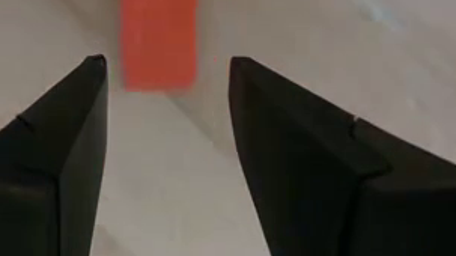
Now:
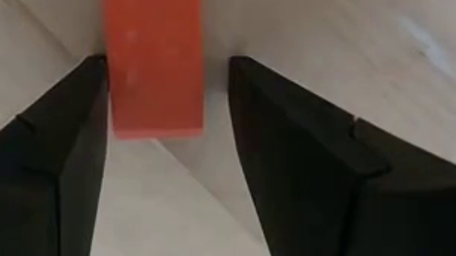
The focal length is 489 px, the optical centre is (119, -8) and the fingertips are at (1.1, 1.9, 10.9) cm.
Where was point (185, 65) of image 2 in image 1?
[183, 30]
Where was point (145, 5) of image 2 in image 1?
out of view
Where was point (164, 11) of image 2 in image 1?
out of view
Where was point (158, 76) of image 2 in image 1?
[160, 35]
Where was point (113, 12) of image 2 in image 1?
out of view
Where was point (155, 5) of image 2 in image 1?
out of view
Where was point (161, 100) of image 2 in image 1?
[163, 55]
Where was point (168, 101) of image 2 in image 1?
[168, 60]
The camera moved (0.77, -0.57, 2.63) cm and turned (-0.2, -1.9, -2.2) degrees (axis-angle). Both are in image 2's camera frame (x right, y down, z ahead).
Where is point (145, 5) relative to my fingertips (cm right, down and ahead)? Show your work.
In image 1: out of view, so can't triangulate
Estimated depth ≈ 9.4 cm
Right of the camera = (x − centre x) × depth ÷ focal length = (145 − 119) × 9.4 ÷ 489 = 0.5 cm
Down from the camera = (y − centre y) × depth ÷ focal length = (5 − (-8)) × 9.4 ÷ 489 = 0.2 cm
Offset = (right, down, depth) − fingertips = (0.5, 0.2, 9.4) − (1.1, 1.9, 10.9) = (-0.6, -1.7, -1.5) cm
Would closing now pinch that exact spot? no
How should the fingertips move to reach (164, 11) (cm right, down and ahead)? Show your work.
In image 1: out of view, so can't triangulate
Estimated depth ≈ 9.4 cm
Right of the camera = (x − centre x) × depth ÷ focal length = (164 − 119) × 9.4 ÷ 489 = 0.9 cm
Down from the camera = (y − centre y) × depth ÷ focal length = (11 − (-8)) × 9.4 ÷ 489 = 0.4 cm
Offset = (right, down, depth) − fingertips = (0.9, 0.4, 9.4) − (1.1, 1.9, 10.9) = (-0.2, -1.5, -1.5) cm
Would closing now pinch that exact spot? no
